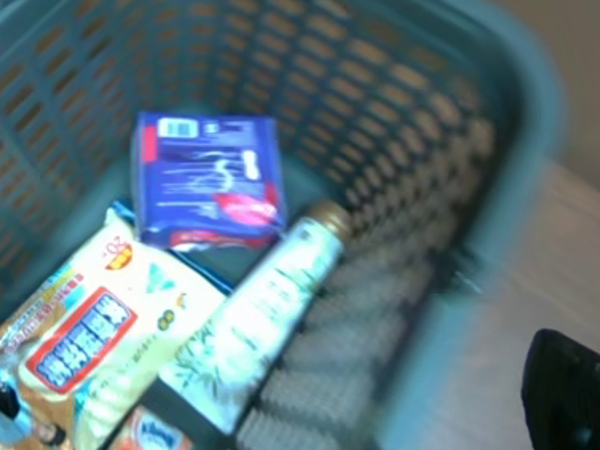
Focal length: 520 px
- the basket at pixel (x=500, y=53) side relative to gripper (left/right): Right
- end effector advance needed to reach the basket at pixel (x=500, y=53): 10 in
